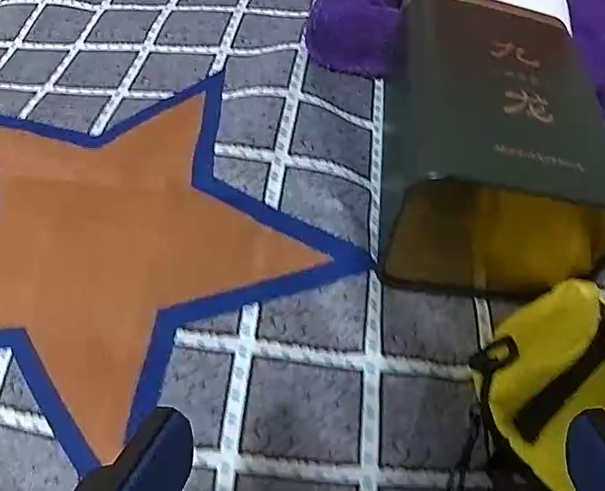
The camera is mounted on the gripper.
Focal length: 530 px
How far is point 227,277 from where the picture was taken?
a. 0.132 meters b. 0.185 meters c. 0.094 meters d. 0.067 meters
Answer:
b. 0.185 meters
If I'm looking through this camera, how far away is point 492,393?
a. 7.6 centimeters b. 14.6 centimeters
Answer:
b. 14.6 centimeters
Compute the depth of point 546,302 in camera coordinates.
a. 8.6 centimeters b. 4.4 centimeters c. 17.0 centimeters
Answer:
c. 17.0 centimeters
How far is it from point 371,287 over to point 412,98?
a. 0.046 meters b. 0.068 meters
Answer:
b. 0.068 meters
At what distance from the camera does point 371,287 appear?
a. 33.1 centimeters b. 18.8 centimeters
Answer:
b. 18.8 centimeters
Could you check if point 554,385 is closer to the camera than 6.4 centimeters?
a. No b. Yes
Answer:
a. No
